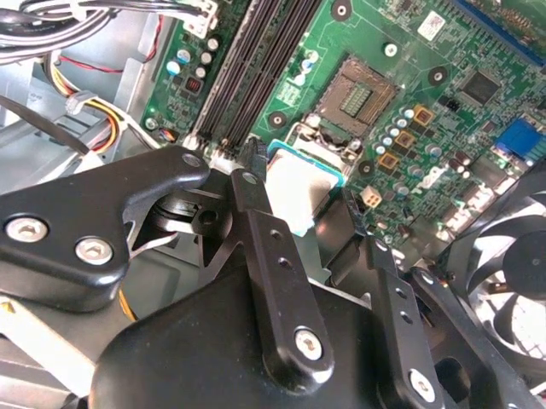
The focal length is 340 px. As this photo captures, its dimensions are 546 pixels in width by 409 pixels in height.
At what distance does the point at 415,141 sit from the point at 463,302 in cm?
10.9

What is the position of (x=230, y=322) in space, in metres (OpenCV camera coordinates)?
(-0.008, 0.024, 0.068)

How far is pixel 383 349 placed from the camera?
0.254ft

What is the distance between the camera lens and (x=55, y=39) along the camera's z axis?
5.90 inches

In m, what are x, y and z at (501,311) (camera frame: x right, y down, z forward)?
(0.126, 0.060, 0.183)

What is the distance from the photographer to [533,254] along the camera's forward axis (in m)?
0.171

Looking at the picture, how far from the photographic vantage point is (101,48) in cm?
21.5

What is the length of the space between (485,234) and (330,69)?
14.1 cm

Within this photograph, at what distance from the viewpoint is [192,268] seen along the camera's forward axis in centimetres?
30.7

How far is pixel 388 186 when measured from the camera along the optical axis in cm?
25.6

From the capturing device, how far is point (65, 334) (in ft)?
0.198

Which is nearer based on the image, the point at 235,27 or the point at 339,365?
the point at 339,365

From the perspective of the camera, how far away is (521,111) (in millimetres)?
225

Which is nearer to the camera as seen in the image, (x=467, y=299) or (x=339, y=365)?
(x=339, y=365)

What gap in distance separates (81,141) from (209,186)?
0.101 metres

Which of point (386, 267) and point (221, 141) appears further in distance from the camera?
point (221, 141)

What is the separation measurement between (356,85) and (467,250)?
12.7 centimetres

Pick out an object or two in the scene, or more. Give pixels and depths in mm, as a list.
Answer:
- uncovered metal-framed socket [357, 95]: 219 mm
- green motherboard [367, 35]: 201 mm
